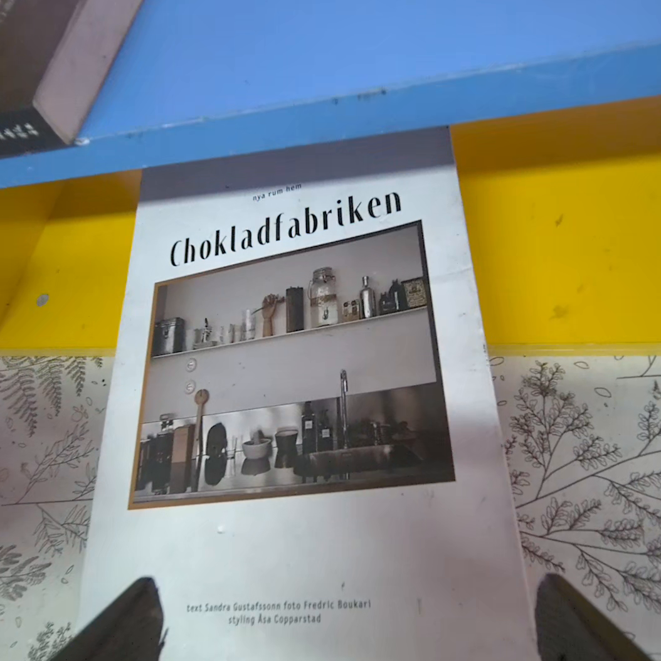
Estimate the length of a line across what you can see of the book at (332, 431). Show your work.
Real size ≈ 18.1 cm
Edges: (99, 464), (497, 408)
Apparent size = √((497 − 99)² + (464 − 408)²) = 402 px
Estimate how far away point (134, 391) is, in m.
0.208
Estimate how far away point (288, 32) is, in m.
0.119
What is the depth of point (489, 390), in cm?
16.1
